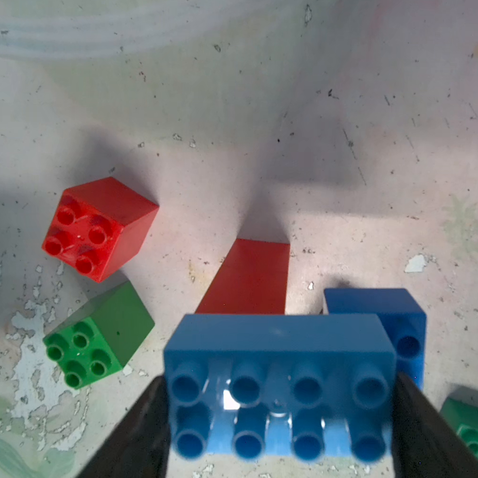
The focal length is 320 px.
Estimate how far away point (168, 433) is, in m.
0.089
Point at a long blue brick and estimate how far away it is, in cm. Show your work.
Location: (282, 386)
Edges: (168, 388), (392, 388)
Apparent size = 392 - 168 = 224 px
Actual size: about 5.4 cm
Distance from the camera = focal length * actual size / apparent size = 320 * 5.4 / 224 = 7.7 cm
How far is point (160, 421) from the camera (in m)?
0.082
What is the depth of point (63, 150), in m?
0.193
